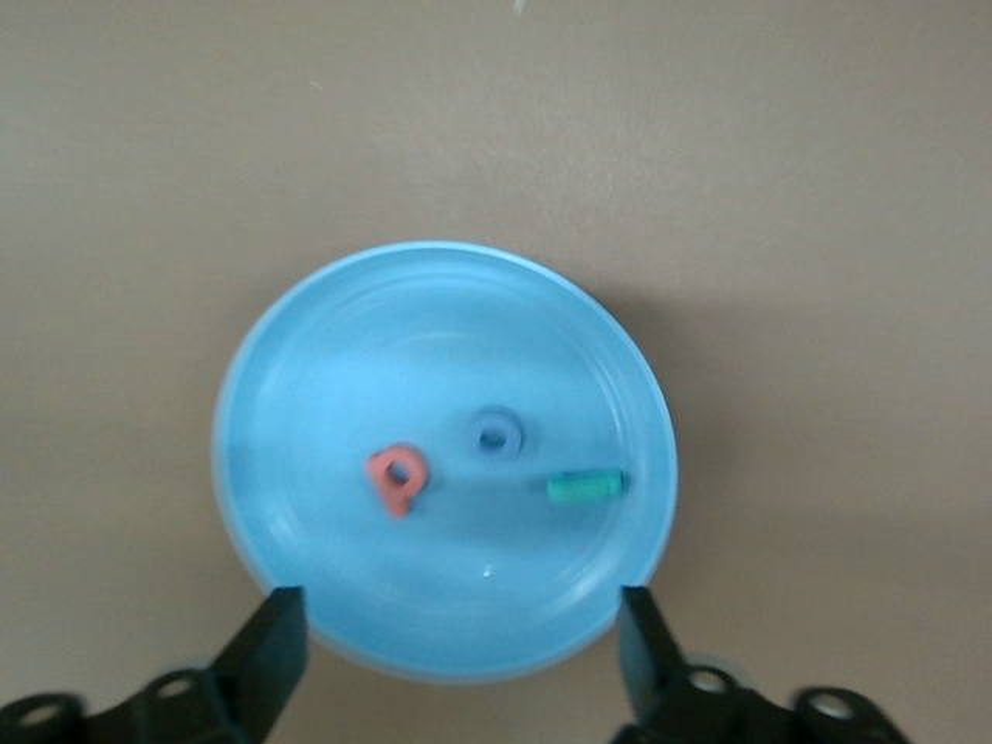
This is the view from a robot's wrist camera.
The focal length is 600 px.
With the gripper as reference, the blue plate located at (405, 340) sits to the left.
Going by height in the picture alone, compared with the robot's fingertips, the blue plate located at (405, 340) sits higher.
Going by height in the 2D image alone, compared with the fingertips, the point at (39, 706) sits lower.
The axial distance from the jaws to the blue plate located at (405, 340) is 10.5 cm.
